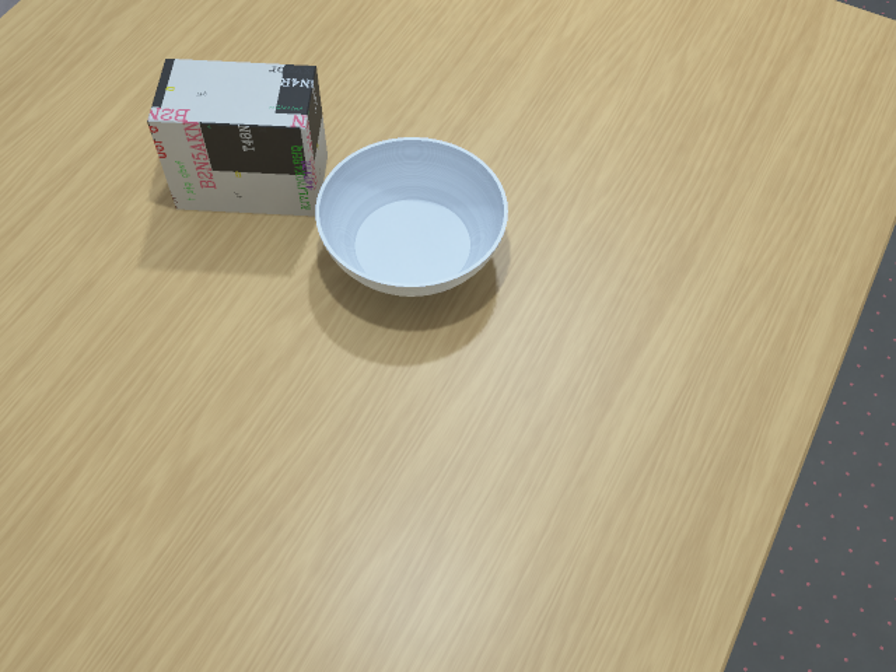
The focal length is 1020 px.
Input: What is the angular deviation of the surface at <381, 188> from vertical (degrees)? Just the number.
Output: 38
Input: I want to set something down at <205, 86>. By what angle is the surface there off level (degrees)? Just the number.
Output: 0
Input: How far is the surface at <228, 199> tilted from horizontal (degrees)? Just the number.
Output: 90
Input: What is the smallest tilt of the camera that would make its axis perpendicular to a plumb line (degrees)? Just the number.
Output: 58
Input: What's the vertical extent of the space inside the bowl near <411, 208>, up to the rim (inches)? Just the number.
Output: 1.4
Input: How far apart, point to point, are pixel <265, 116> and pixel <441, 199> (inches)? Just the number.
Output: 4.9
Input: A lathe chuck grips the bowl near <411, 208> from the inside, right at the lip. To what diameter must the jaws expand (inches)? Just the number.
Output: 4.3
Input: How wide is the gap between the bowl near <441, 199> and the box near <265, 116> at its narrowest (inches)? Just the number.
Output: 0.4
